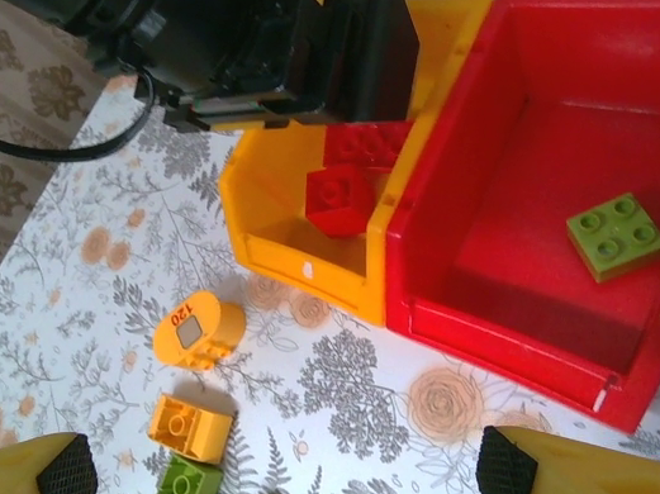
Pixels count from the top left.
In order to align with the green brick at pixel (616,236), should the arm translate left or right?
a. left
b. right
b.
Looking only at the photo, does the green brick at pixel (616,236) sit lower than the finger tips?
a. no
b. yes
a.
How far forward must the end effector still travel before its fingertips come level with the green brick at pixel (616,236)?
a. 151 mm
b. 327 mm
a.
